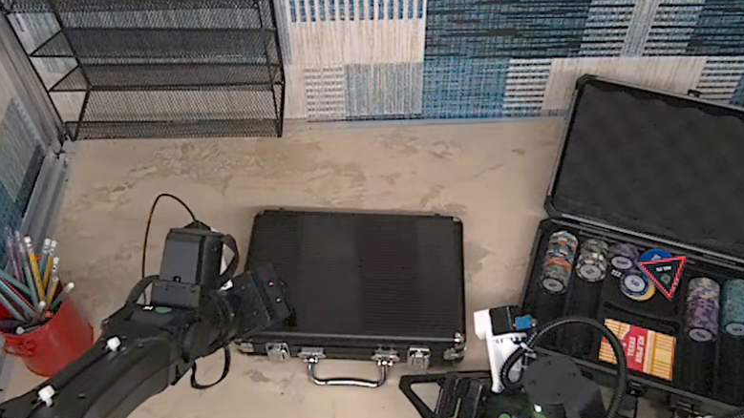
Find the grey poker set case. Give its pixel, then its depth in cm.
(661, 237), 101.2 cm
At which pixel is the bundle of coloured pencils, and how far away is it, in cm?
(27, 285), 89.9 cm
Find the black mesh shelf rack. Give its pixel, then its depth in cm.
(134, 30), 111.6 cm
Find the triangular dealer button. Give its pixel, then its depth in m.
(665, 273), 1.000 m
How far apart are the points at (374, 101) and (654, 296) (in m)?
0.55
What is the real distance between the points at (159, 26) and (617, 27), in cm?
71.7
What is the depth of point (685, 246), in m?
1.00
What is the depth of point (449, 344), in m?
0.91
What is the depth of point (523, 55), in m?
1.18
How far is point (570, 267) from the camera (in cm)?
100.8
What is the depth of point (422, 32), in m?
1.14
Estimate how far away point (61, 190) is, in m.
1.18
